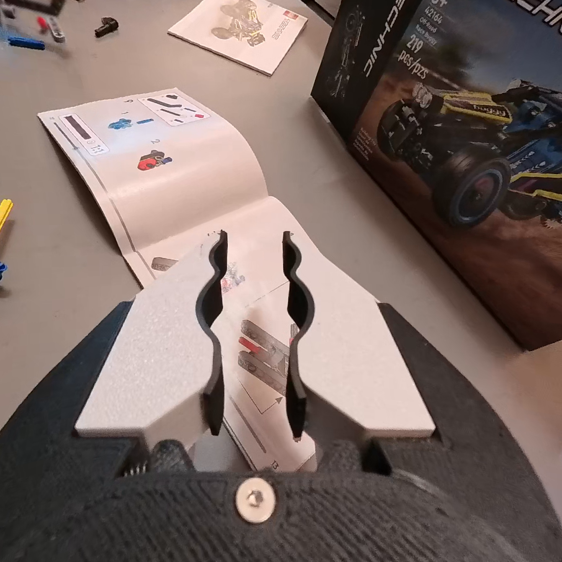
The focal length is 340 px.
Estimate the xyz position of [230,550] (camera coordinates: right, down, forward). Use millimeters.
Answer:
(-7, 35, 46)

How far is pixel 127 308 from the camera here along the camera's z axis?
8.9 cm

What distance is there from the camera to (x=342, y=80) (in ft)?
0.851

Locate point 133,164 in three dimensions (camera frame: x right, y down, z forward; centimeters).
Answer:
(-8.6, -6.8, 18.5)

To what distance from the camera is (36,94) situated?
0.217 meters

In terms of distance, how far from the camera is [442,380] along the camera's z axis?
0.250 feet

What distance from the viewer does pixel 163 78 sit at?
262 mm

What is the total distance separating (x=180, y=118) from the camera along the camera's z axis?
8.70 inches

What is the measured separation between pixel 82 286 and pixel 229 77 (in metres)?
0.225

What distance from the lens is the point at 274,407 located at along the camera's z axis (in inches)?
6.47

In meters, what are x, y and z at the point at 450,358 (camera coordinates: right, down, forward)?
(0.097, 0.044, 0.207)

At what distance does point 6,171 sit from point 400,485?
24.1 cm

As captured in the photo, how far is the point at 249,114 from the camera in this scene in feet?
0.876

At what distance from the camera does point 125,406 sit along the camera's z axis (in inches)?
2.58

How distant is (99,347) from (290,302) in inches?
2.28

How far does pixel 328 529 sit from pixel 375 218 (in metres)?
0.222
